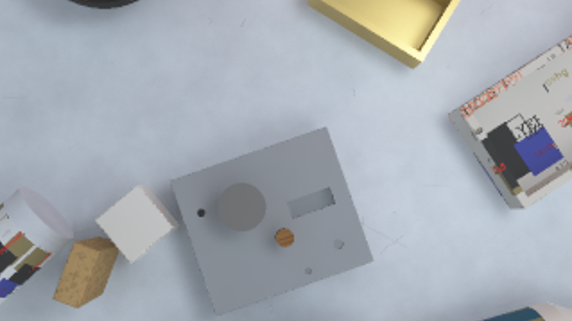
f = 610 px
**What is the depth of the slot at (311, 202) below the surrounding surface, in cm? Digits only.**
0.7

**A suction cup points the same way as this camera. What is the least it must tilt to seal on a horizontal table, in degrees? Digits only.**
5

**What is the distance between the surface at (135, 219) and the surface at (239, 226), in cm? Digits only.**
7.6

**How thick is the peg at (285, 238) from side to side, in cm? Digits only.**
1.3

